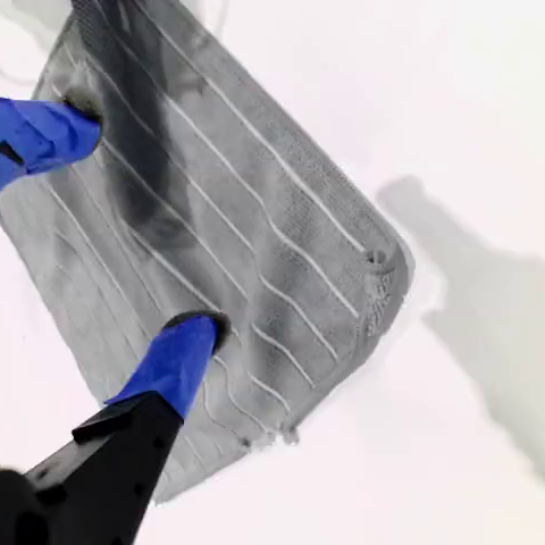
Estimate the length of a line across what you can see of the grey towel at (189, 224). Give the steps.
Real span ≈ 29.0 cm
Edges: (68, 24), (305, 415)
Span in the image = √((305 - 68)² + (415 - 24)²) = 457 px
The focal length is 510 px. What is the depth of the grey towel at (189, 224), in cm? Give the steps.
Depth = focal length × real span / span in the image = 510 × 29.0 / 457 = 32.4 cm
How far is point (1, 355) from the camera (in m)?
0.60
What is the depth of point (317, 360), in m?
0.27
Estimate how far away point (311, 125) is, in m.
0.24
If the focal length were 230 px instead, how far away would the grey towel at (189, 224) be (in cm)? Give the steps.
Depth = focal length × real span / span in the image = 230 × 29.0 / 457 = 14.6 cm
